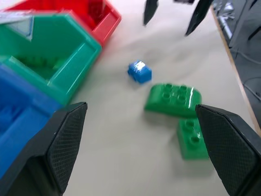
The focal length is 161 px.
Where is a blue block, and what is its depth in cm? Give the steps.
Position in the image: (139, 71)
Edge pixels: (131, 63), (148, 81)
Apparent span = √((148 − 131)² + (81 − 63)²) = 25 px
True span ≈ 3.7 cm
Depth = focal length × true span / apparent span = 161 × 3.7 / 25 = 23.8 cm
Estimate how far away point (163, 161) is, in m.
0.155
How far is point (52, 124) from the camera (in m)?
0.068
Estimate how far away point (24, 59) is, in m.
0.269
